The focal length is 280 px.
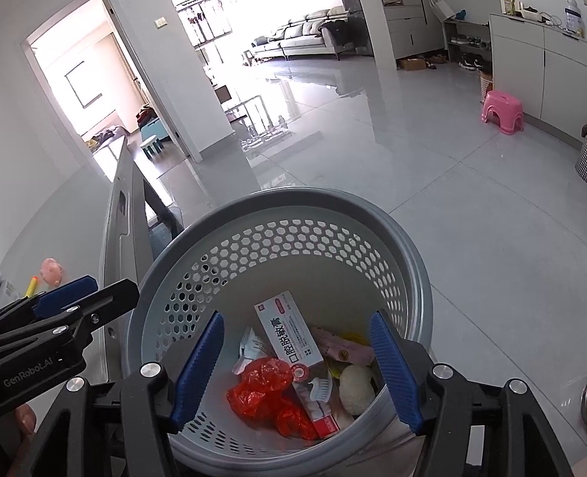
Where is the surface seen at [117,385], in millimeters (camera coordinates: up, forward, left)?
(-44, 63, 55)

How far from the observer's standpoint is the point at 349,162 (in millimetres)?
1591

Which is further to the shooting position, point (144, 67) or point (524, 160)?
point (144, 67)

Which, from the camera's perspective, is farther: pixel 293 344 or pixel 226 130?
pixel 226 130

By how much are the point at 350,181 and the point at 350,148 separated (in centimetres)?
36.4

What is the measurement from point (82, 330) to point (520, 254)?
127.6 cm

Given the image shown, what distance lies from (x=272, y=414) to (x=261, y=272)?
18.4cm

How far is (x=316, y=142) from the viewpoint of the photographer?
6.197 ft

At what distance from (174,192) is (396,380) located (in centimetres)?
229.3

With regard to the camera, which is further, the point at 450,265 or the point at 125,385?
the point at 450,265

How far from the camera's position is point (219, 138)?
2.339m

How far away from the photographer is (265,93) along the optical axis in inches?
129.05

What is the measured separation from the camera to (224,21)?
4726 millimetres

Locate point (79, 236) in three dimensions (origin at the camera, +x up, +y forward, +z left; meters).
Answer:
(0.008, 0.365, 0.366)

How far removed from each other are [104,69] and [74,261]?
20.606ft

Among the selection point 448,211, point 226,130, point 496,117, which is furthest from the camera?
point 226,130

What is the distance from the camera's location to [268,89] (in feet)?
11.263

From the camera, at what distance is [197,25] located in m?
4.437

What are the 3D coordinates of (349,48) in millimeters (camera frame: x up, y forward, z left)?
(3030, 3532, -870)

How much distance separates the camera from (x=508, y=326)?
2.299 ft

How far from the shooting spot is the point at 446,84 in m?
2.123

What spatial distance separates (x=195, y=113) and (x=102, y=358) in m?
2.347

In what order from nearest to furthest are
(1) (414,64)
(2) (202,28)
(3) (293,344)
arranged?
(3) (293,344) < (1) (414,64) < (2) (202,28)
